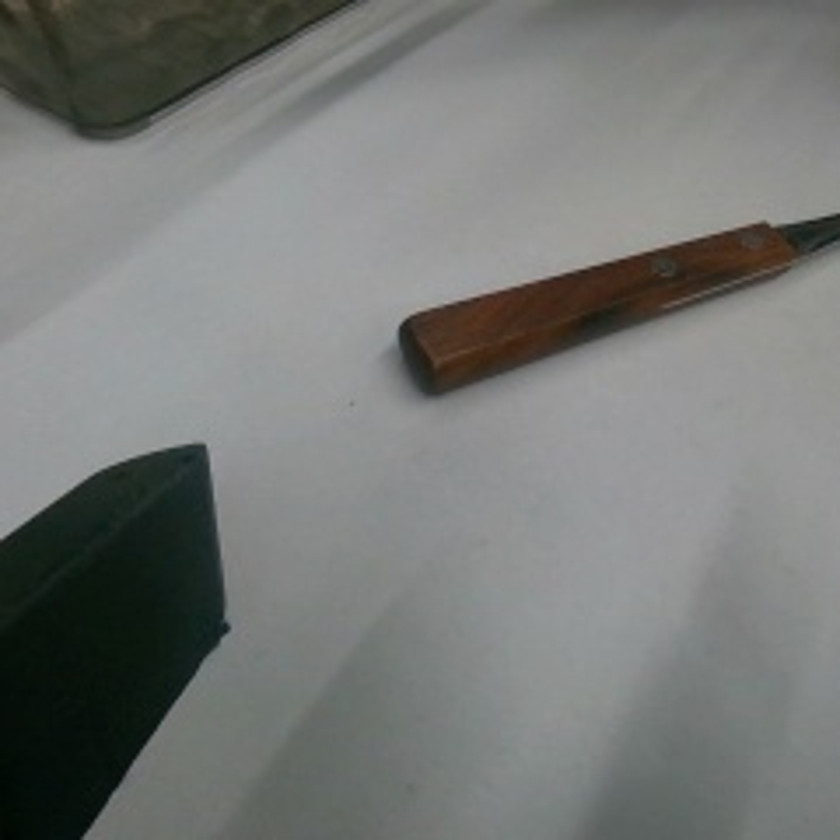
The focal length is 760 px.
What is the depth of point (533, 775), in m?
0.12
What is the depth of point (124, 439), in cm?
14.1
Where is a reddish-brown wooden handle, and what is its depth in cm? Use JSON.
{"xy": [474, 337], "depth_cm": 15.4}
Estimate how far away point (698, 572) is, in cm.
13.9
